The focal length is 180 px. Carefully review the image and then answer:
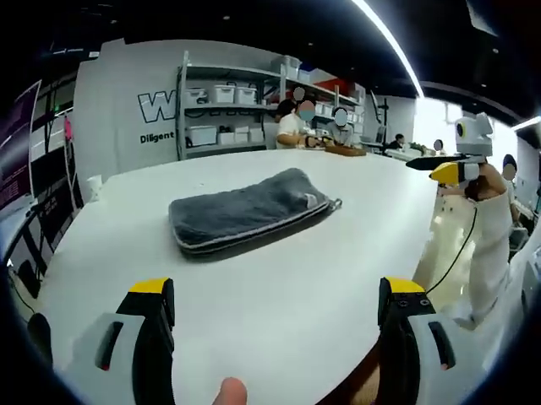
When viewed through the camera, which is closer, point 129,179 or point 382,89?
point 129,179

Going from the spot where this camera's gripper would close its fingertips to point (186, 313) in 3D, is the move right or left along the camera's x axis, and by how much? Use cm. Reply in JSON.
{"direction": "left", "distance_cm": 9.5}

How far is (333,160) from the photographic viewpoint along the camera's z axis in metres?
1.063

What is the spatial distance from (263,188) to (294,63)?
10.235 ft

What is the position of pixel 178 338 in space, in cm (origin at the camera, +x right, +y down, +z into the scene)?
(-9.6, 13.8, 12.1)

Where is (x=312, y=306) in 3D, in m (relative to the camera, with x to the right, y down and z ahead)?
(0.043, 0.119, 0.175)

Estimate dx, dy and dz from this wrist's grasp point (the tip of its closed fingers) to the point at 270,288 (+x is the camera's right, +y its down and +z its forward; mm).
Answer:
(-1, 55, 78)

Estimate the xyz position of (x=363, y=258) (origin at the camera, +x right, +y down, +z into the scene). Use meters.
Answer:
(0.141, 0.089, 0.248)

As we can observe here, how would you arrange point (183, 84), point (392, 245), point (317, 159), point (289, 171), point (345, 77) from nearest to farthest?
point (392, 245) → point (289, 171) → point (317, 159) → point (183, 84) → point (345, 77)

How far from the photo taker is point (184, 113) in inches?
86.81

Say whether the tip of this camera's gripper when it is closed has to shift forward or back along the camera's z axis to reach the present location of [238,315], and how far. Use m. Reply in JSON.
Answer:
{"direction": "forward", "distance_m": 0.038}

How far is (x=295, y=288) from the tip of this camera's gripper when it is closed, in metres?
0.099

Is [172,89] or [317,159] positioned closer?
[317,159]

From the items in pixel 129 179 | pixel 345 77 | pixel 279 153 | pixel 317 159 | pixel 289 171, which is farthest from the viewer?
pixel 345 77

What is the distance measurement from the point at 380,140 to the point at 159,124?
305.1 centimetres

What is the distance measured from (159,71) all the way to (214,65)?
3.098 feet

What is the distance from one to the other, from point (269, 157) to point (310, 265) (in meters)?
0.931

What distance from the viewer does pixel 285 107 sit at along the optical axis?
7.284 feet

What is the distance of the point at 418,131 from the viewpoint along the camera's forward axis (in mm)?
3822

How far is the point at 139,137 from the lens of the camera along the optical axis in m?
1.900

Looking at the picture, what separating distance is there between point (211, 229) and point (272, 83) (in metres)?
3.484

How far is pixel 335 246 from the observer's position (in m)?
0.280

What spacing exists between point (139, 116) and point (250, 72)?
5.758ft

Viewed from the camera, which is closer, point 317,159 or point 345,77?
point 317,159

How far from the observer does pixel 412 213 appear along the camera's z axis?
391mm

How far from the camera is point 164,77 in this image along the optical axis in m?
1.778

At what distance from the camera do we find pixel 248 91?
6.972 feet
